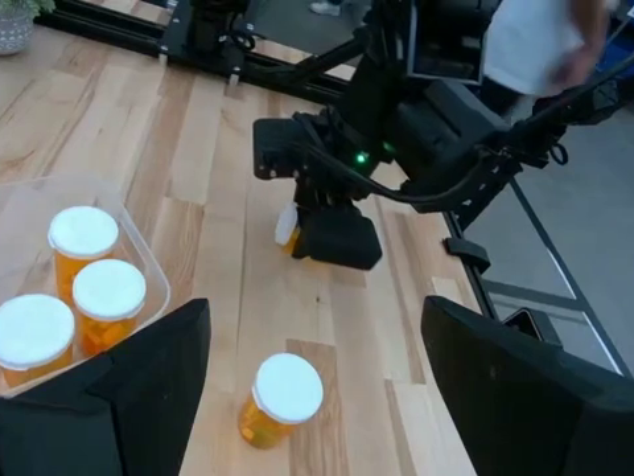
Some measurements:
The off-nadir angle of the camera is 49 deg.
